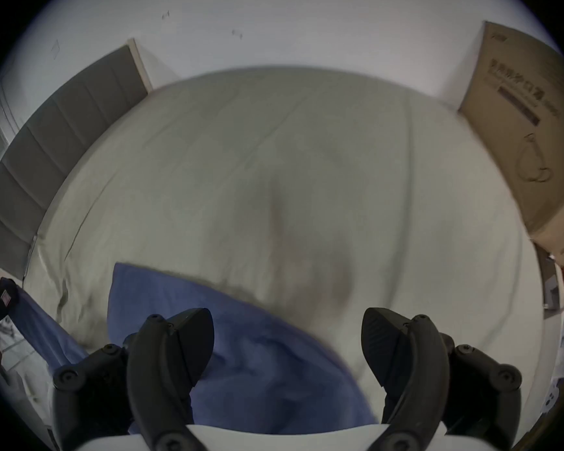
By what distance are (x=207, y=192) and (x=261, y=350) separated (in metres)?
0.172

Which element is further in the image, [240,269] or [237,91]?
[237,91]

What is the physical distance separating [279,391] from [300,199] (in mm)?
175

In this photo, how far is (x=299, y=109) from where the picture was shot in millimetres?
286

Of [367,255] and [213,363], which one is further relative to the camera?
[367,255]

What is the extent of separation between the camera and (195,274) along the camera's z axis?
0.155 m

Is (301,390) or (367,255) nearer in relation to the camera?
(301,390)

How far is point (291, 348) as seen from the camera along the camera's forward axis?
11.8cm

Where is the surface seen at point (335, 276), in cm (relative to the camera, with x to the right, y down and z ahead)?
(4.4, 4.2, 14.6)

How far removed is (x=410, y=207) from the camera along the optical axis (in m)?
0.175

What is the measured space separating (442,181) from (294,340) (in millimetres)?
278

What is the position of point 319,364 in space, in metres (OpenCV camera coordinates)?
(0.028, 0.104, 0.110)

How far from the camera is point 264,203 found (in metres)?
0.187

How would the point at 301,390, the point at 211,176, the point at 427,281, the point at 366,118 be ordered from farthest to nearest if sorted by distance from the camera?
the point at 366,118
the point at 211,176
the point at 427,281
the point at 301,390

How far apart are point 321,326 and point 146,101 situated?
87.3 cm

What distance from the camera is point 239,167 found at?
21.7cm

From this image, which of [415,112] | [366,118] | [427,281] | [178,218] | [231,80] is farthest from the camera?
[231,80]

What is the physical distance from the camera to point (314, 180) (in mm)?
199

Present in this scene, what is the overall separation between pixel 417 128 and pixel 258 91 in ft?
1.129

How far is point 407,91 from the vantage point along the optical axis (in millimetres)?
378

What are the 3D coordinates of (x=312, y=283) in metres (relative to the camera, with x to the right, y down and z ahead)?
(0.025, 0.048, 0.145)

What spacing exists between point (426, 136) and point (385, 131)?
101mm

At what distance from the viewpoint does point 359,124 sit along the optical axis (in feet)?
0.843
